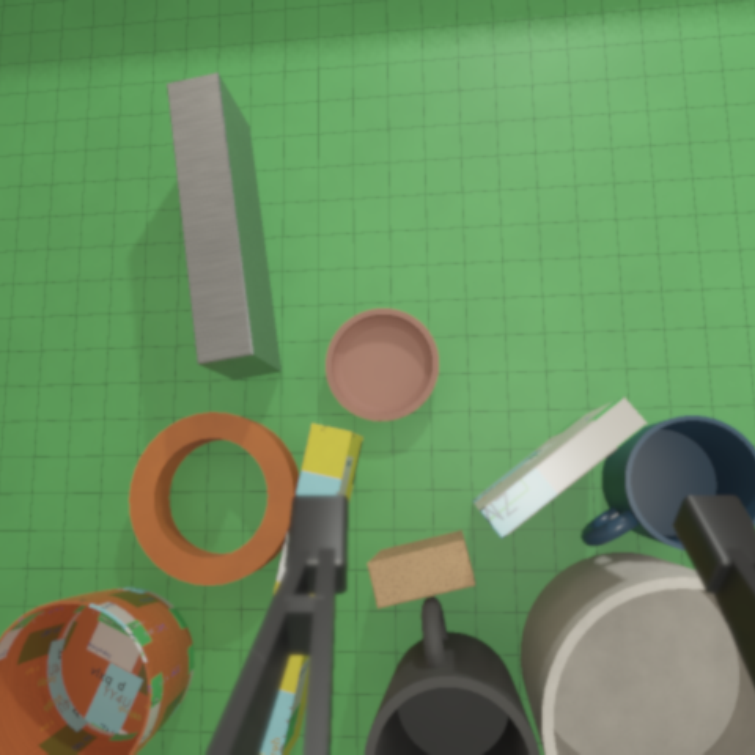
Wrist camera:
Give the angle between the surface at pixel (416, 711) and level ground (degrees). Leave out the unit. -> 0
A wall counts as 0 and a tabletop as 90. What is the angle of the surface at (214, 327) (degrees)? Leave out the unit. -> 90
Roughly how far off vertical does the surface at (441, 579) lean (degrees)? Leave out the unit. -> 90
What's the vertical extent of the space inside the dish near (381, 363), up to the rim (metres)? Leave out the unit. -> 0.011
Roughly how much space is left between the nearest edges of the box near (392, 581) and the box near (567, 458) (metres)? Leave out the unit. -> 0.017
